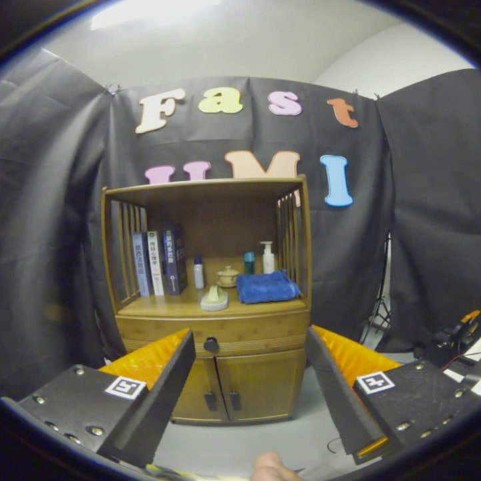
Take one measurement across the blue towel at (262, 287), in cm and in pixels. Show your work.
True size: about 18.3 cm
Edge pixels: (237, 290), (295, 284)
Size in the image = sqrt((295 - 237)^2 + (290 - 284)^2) = 58 px
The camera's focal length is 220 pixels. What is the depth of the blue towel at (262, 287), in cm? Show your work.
Depth = focal length * true size / size in the image = 220 * 18.3 / 58 = 69.4 cm
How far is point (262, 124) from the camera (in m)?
0.992
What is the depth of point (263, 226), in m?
0.952
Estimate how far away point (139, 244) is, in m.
0.710
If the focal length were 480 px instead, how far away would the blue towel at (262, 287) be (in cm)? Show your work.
Depth = focal length * true size / size in the image = 480 * 18.3 / 58 = 151.4 cm
